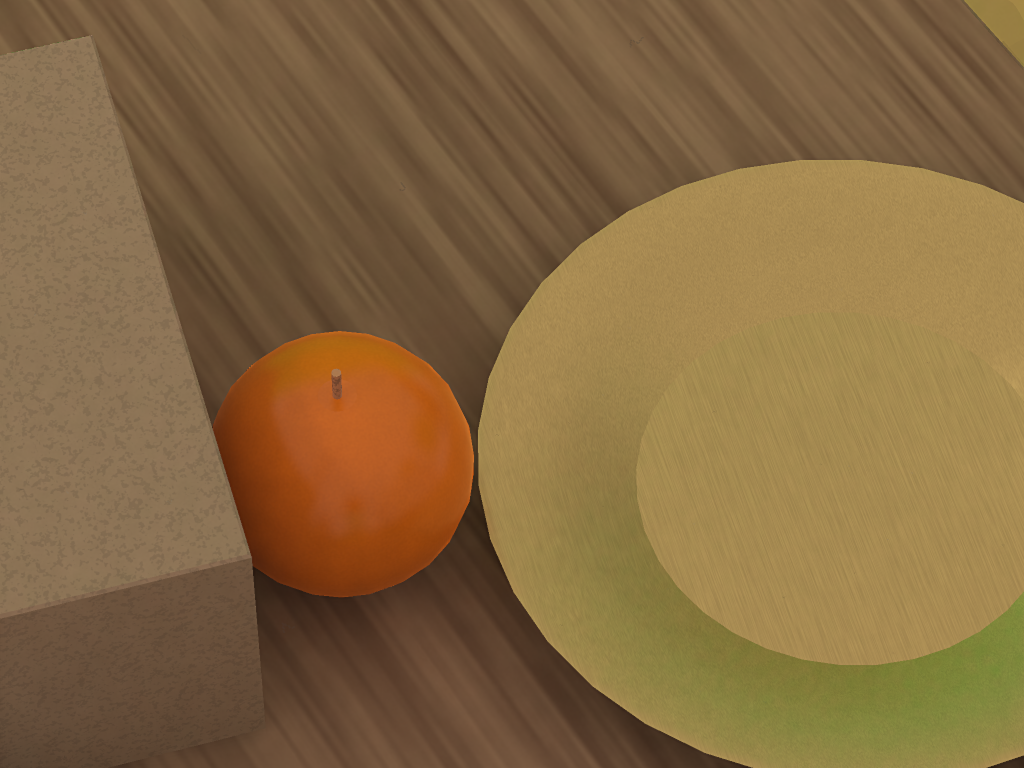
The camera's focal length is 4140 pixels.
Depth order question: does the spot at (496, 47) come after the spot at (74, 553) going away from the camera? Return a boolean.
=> true
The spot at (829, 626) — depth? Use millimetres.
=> 1094mm
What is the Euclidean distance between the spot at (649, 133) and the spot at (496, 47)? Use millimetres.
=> 54mm
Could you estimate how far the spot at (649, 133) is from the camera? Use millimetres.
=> 1192mm
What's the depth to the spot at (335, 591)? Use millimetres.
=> 1076mm
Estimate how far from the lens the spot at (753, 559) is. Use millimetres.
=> 1106mm
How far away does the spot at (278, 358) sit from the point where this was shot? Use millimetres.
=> 1075mm
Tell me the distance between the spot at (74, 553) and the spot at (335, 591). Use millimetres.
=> 91mm
